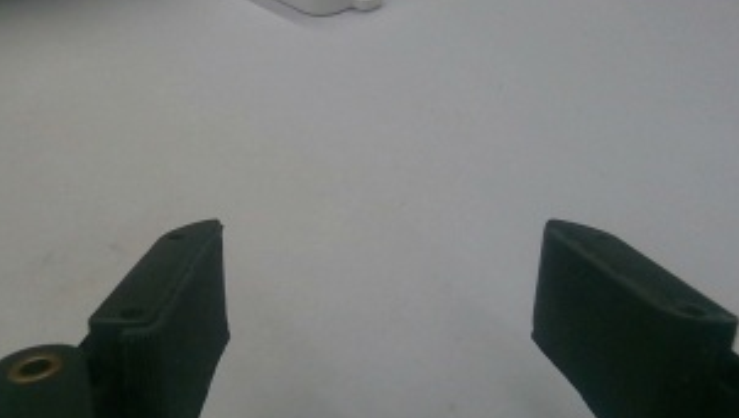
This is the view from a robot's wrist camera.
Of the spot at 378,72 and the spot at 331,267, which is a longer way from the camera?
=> the spot at 378,72
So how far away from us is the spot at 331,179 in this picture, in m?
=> about 0.214 m
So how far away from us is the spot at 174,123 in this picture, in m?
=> about 0.236 m
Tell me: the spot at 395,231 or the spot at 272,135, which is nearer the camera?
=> the spot at 395,231
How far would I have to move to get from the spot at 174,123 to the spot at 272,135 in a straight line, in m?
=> about 0.046 m
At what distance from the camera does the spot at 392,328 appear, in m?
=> about 0.166 m
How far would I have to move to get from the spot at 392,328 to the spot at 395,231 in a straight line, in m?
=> about 0.042 m
